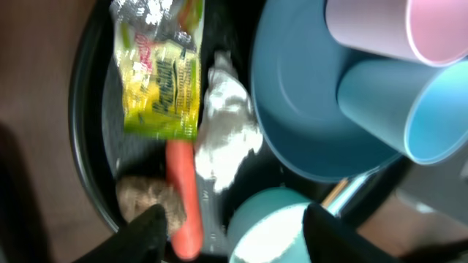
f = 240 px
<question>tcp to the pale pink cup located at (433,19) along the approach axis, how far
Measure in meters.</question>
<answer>0.098 m</answer>
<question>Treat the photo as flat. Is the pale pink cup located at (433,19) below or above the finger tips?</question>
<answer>Above</answer>
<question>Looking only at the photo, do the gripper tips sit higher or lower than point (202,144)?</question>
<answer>Lower</answer>
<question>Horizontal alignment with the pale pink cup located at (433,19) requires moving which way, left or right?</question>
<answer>Right</answer>
